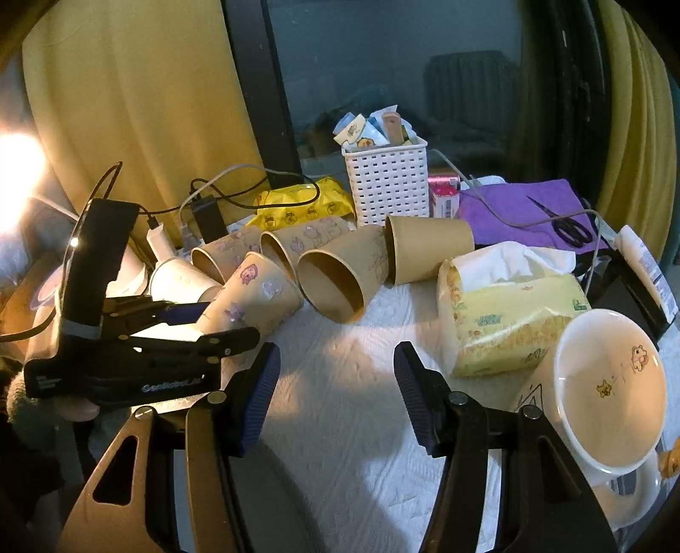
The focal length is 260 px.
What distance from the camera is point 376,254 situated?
222 millimetres

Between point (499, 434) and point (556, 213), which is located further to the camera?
point (556, 213)

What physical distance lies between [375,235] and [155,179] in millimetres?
325

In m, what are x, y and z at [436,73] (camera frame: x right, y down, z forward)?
(0.223, -0.460, 0.422)

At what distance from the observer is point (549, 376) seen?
84 millimetres

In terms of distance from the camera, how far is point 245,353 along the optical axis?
211mm

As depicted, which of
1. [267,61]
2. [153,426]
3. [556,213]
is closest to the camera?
[153,426]

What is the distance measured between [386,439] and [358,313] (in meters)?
0.11

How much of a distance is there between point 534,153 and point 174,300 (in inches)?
39.89

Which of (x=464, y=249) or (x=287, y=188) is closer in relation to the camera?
(x=464, y=249)

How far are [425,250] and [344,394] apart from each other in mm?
137

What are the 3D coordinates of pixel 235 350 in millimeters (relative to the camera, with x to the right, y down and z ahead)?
(-69, 49, 166)

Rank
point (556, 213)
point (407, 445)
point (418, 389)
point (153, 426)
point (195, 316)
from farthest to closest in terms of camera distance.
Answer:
point (556, 213)
point (195, 316)
point (407, 445)
point (418, 389)
point (153, 426)

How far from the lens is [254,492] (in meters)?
0.12

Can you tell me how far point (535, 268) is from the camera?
15.1 cm

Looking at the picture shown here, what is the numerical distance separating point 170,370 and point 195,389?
0.056 feet

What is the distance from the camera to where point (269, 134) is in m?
0.34

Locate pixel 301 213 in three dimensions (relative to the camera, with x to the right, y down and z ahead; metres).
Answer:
(-0.046, -0.084, 0.330)

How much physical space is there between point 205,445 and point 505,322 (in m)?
0.17

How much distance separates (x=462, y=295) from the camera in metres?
0.16

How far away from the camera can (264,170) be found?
1.175ft

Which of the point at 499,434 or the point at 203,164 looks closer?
the point at 499,434

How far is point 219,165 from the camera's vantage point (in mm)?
316
